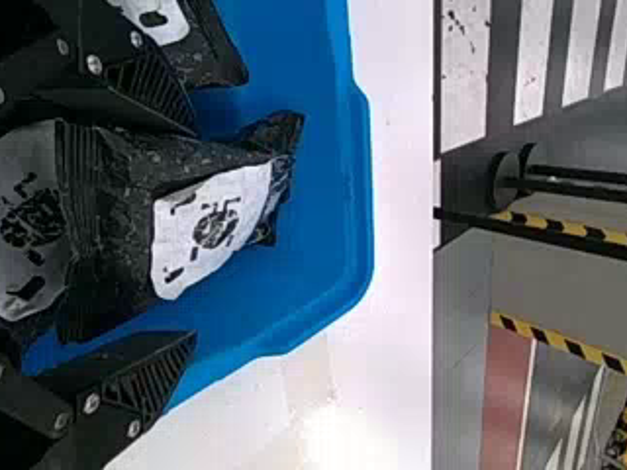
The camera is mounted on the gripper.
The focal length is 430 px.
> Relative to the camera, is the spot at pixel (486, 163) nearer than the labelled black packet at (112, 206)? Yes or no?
no
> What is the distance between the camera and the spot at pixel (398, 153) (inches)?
The depth is 14.2 inches.
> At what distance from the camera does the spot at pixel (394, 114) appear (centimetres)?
About 34.8 centimetres from the camera.
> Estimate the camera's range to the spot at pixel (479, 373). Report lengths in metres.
It's roughly 2.706 metres from the lens.
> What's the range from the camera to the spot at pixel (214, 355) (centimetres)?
The spot at pixel (214, 355) sits about 19.9 centimetres away.
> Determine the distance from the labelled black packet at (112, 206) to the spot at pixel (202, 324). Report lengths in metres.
About 0.087 metres, straight-line.
